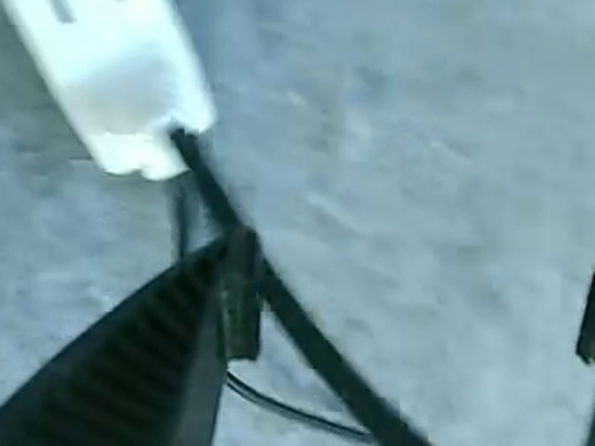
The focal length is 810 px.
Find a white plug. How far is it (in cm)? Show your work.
Location: (95, 20)
Endpoints: (53, 92), (185, 33)
Apparent size = sqrt((185 - 53)**2 + (92 - 33)**2) = 145 px
True size ~ 3.3 cm
Distance = focal length * true size / apparent size = 810 * 3.3 / 145 = 18.4 cm
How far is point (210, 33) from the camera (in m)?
0.20
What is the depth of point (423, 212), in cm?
22.3
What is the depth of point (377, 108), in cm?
21.2
